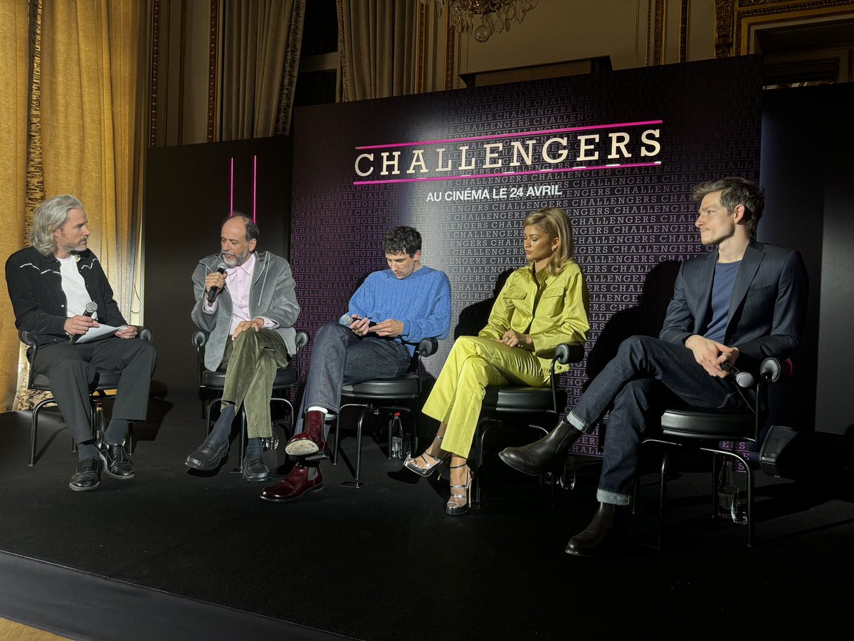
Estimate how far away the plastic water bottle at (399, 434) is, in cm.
376.6
